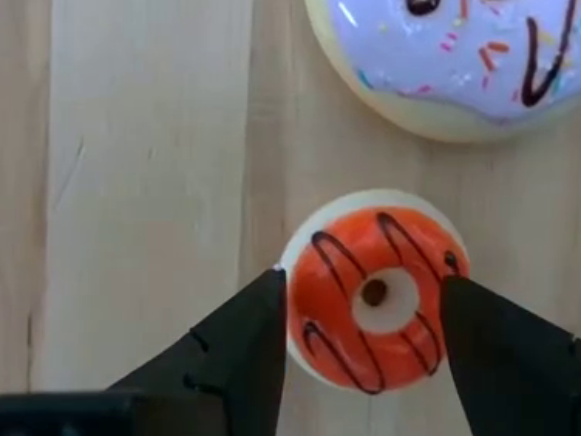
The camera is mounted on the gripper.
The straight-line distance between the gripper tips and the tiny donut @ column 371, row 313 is 0.008 m.
